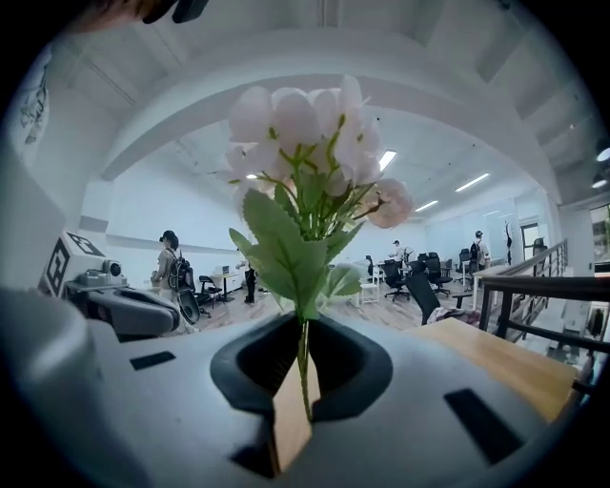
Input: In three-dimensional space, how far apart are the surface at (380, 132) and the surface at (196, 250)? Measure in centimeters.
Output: Close to 473.7 centimeters.
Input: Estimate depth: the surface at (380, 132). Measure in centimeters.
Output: The depth is 231.0 centimeters.
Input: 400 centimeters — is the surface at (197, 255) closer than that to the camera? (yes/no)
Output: yes
